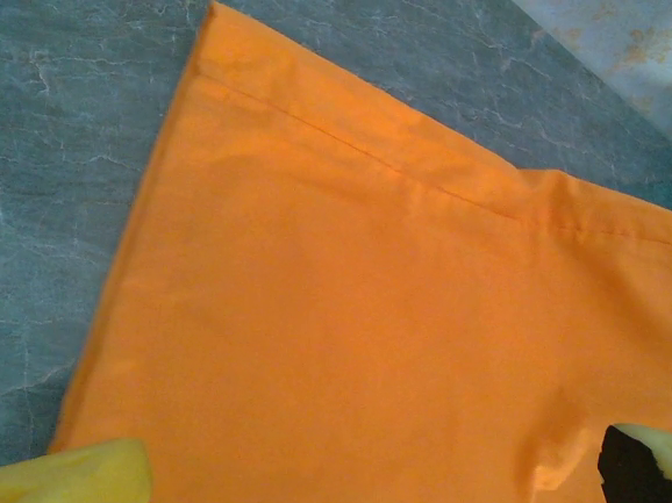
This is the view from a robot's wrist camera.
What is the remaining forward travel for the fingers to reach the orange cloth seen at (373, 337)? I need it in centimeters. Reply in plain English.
The axial distance from the jaws to the orange cloth seen at (373, 337) is 14.8 centimeters.
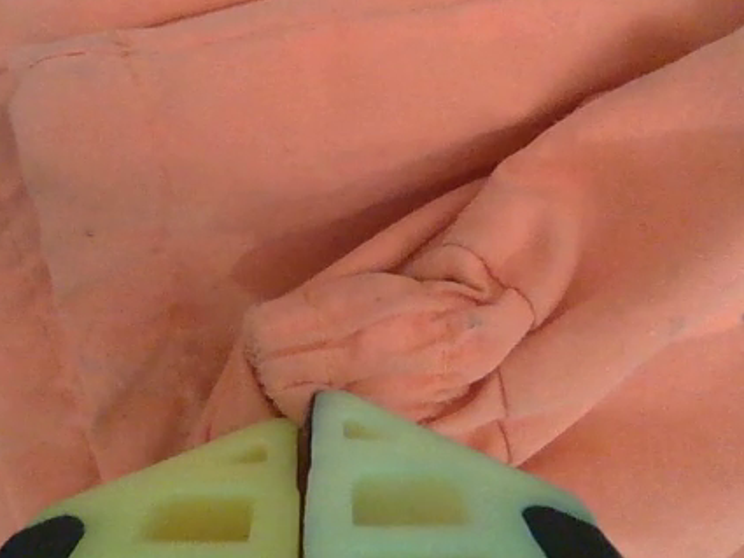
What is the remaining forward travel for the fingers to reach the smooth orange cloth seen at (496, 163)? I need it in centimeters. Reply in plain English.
The axial distance from the jaws to the smooth orange cloth seen at (496, 163) is 4.6 centimeters.
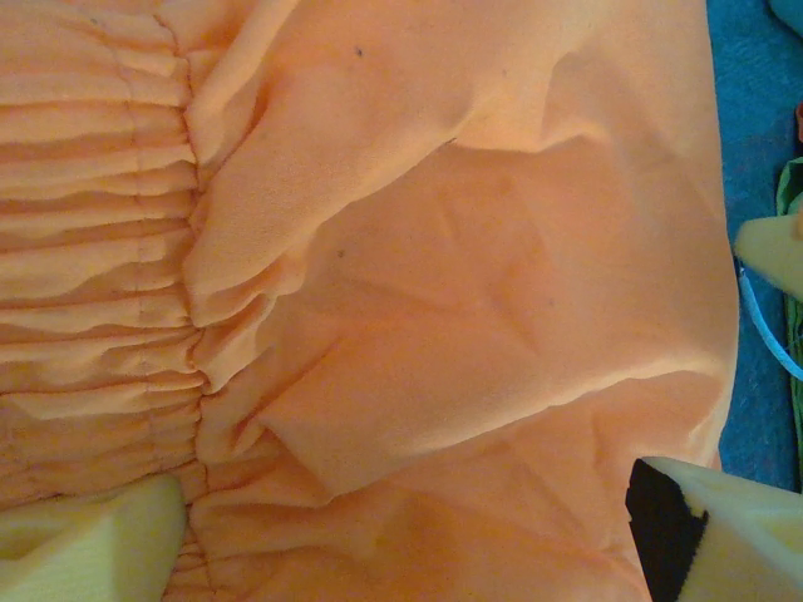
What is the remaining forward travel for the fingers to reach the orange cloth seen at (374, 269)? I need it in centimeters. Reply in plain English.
The axial distance from the jaws to the orange cloth seen at (374, 269) is 3.0 centimeters.
